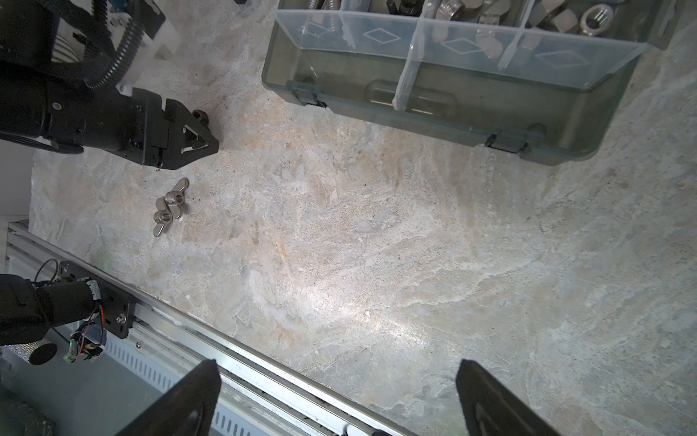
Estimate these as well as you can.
### how to center the jaws on the smoky grey translucent organizer box at (x=452, y=109)? left or right, up or down, how much
In mm, please.
right by 118 mm, then up by 82 mm

### Robot self-check: advance 400 mm in gripper direction; still short of the smoky grey translucent organizer box at (x=452, y=109)? Return a boolean.
false

